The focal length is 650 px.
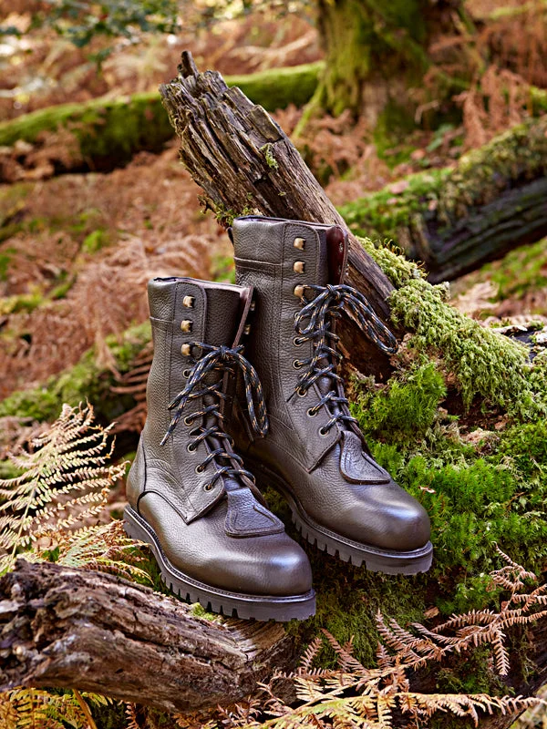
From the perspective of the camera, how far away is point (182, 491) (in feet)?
7.41

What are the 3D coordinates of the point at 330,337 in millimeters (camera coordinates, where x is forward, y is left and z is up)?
(2494, -219, 104)

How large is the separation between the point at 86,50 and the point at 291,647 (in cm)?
1159

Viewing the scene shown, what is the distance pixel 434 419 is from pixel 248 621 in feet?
3.72

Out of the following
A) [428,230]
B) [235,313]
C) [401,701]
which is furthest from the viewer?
[428,230]

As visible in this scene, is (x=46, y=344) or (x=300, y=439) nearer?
(x=300, y=439)

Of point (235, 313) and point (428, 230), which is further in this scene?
point (428, 230)

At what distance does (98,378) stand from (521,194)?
3592 mm

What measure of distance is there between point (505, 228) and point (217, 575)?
4.07 m

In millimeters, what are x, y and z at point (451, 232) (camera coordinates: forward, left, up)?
(4867, -1339, 990)

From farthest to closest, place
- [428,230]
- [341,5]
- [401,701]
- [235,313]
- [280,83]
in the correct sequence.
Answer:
[280,83] → [341,5] → [428,230] → [235,313] → [401,701]

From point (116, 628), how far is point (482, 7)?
10.2 m

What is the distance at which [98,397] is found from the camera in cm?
455

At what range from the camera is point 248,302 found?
235cm

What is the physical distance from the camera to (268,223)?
2.42 metres

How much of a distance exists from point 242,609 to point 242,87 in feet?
24.4

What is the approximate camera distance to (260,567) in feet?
6.48

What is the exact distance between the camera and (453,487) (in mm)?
2465

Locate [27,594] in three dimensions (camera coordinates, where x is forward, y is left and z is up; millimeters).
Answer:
(1555, 590, -553)

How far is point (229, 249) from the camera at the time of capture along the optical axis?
539 cm

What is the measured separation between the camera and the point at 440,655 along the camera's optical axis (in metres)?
2.08

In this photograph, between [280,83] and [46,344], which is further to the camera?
[280,83]

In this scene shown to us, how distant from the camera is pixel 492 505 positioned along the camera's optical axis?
2.43m
